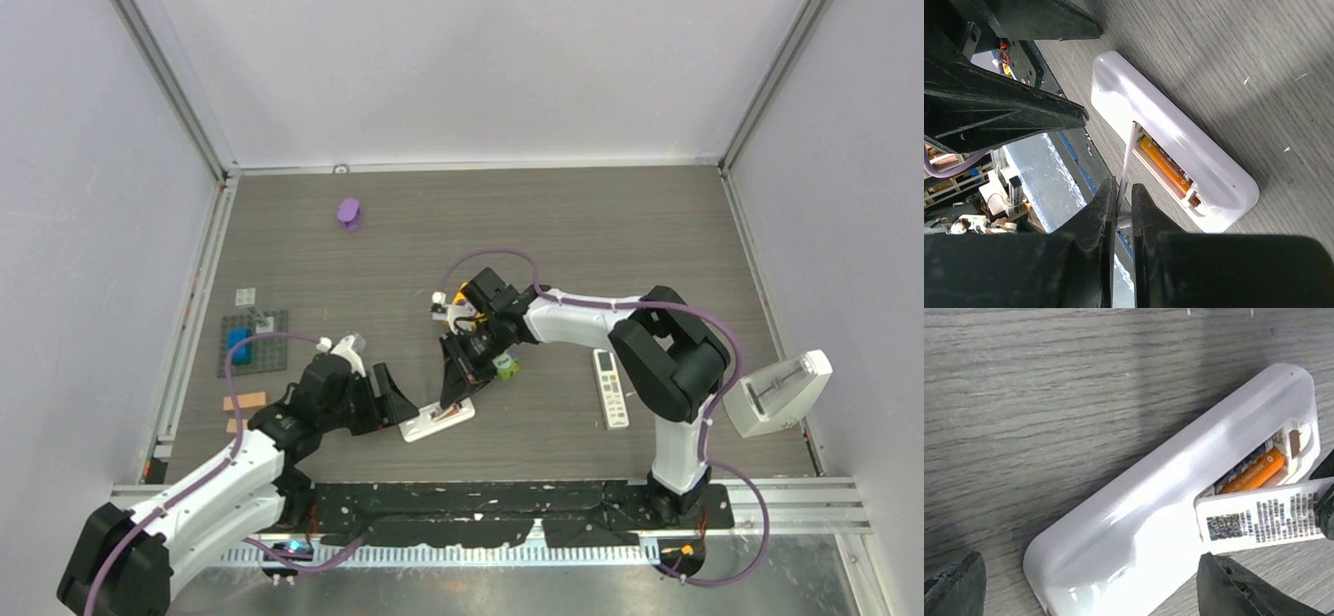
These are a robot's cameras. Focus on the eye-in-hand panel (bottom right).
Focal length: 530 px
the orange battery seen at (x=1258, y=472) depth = 19.5 cm
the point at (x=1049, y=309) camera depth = 14.8 cm
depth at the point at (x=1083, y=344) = 15.7 cm
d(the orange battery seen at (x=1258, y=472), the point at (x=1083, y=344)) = 8.1 cm
